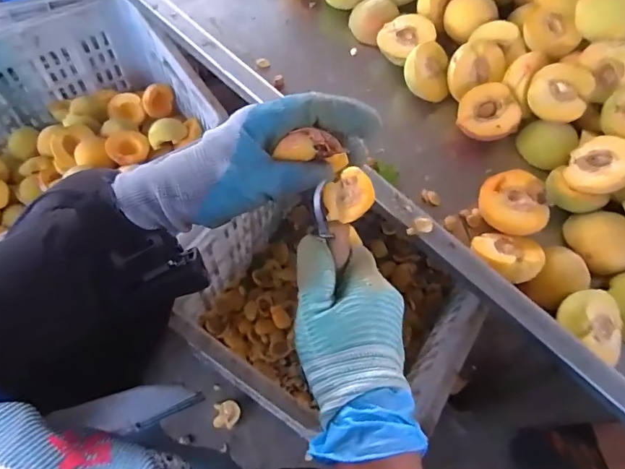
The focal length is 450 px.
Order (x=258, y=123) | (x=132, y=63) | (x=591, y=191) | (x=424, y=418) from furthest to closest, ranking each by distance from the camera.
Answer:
1. (x=132, y=63)
2. (x=424, y=418)
3. (x=591, y=191)
4. (x=258, y=123)

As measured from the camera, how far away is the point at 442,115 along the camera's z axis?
486 mm

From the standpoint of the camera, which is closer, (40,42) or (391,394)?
(391,394)

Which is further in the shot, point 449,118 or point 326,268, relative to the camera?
point 449,118

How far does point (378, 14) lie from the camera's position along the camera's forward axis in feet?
1.653

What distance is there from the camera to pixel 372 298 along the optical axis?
0.291 m

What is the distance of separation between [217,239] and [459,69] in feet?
1.164

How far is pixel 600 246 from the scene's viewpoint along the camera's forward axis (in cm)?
40.2

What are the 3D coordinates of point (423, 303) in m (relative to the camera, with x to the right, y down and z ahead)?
(0.186, 0.116, 0.768)

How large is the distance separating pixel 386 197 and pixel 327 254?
0.106 metres

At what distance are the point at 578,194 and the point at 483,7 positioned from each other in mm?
230

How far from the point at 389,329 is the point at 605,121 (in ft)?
1.017

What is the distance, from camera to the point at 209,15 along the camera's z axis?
1.755ft

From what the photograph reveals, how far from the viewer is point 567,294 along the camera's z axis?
37.3 cm

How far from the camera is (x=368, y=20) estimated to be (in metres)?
0.505

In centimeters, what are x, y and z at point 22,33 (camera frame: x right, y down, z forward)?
(-45.3, -31.4, 68.7)

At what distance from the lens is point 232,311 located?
71.9cm

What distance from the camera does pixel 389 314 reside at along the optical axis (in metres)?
0.293

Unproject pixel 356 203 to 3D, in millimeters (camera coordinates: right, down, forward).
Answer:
(28, -20, 294)

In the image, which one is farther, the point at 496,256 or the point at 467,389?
the point at 467,389

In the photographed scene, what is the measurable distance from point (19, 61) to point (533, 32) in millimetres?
748

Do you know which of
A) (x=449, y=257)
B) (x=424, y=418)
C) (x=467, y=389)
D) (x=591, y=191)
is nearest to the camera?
(x=449, y=257)

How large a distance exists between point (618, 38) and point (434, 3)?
0.186 m
